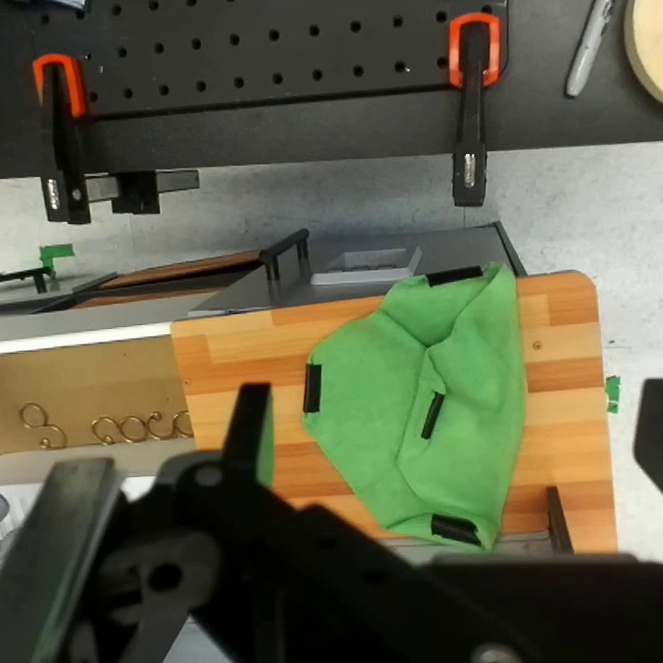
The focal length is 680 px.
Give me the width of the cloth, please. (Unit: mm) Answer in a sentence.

That'd be about 182 mm.

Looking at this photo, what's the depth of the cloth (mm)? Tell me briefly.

About 575 mm.

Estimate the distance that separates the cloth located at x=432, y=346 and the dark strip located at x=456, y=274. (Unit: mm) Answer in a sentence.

That's roughly 70 mm.

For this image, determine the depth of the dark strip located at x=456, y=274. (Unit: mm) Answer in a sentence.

The depth is 594 mm.

